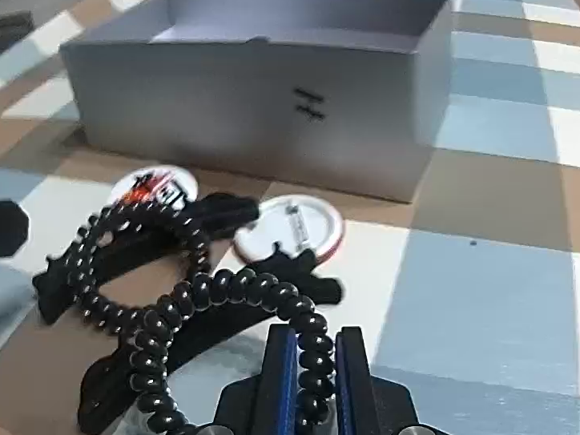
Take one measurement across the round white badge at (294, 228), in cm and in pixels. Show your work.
Physical size ≈ 4.0 cm
Edges: (239, 229), (343, 228)
Size in the image = sqrt((343 - 239)^2 + (229 - 228)^2) = 104 px
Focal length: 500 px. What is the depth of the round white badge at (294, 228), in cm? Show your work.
Depth = focal length * physical size / size in the image = 500 * 4.0 / 104 = 19.2 cm
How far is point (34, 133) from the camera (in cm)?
28.7
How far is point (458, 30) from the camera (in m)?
0.373
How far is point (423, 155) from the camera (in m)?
0.201
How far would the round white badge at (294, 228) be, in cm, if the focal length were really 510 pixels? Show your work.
Depth = focal length * physical size / size in the image = 510 * 4.0 / 104 = 19.6 cm
